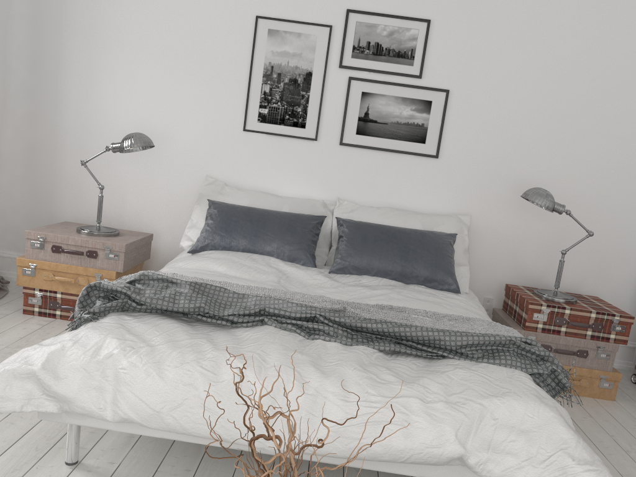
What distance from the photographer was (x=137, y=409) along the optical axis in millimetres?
1837

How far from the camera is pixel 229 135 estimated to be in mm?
4039

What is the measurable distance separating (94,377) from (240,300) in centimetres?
76

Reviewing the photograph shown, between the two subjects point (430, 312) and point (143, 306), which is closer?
point (143, 306)

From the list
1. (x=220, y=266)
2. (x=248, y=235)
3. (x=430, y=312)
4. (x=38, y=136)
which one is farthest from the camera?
(x=38, y=136)

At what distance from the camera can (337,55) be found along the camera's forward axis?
12.9ft

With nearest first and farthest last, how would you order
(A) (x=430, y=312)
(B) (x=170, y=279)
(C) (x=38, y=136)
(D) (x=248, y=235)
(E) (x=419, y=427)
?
(E) (x=419, y=427) < (B) (x=170, y=279) < (A) (x=430, y=312) < (D) (x=248, y=235) < (C) (x=38, y=136)

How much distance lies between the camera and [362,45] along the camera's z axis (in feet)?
12.8

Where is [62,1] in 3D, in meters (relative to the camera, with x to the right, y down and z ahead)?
(-1.84, -1.70, 3.96)

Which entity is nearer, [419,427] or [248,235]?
[419,427]

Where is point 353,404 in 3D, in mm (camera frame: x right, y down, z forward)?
(118, 560, 1856)

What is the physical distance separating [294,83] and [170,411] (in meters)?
2.73

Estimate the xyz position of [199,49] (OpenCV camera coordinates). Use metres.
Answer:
(-0.85, -1.36, 3.96)

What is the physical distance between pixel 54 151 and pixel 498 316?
344 centimetres

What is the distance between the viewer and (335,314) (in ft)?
8.04

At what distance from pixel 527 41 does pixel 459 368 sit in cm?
273

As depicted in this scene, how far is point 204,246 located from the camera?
3.46 metres

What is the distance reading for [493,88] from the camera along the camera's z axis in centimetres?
391

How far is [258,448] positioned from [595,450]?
1875 millimetres

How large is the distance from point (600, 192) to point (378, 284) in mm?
1877

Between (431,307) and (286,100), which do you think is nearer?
(431,307)

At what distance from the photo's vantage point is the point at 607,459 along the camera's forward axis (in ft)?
8.78

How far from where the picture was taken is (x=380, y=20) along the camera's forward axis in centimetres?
387
